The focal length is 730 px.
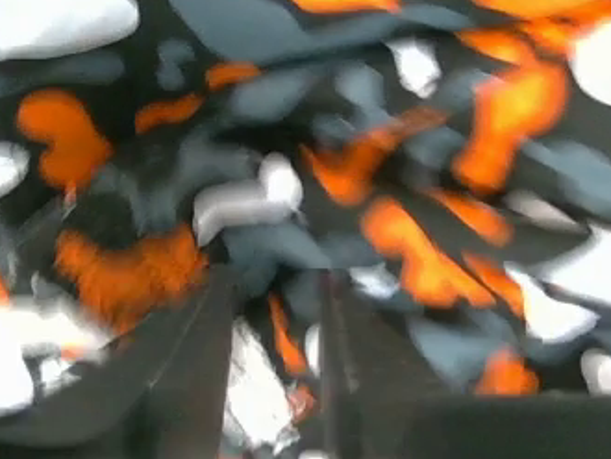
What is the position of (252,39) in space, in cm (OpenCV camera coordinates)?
(-1.2, -4.3, 16.5)

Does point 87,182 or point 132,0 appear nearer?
point 132,0

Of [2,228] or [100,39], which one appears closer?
[100,39]

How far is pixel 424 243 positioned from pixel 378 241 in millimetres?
13

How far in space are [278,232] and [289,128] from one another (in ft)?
0.09

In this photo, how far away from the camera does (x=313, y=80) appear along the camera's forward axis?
17.5cm

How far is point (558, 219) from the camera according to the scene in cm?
20.0

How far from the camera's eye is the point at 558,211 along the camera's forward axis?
7.82 inches

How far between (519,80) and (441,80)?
20 mm

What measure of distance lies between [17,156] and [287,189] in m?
0.07

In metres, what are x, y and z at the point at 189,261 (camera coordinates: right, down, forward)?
(-0.031, 0.008, 0.193)

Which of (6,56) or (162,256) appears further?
(162,256)

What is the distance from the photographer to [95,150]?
182mm

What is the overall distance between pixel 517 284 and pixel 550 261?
11mm

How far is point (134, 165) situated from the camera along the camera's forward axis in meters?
0.19

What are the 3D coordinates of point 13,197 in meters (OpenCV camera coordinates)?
(-0.075, -0.008, 0.185)

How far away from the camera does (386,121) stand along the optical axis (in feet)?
0.60

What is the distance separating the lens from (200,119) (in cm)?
18.2

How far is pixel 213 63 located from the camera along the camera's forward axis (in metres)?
0.17

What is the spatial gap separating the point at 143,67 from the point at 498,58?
0.286ft

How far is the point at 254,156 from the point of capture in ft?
0.62
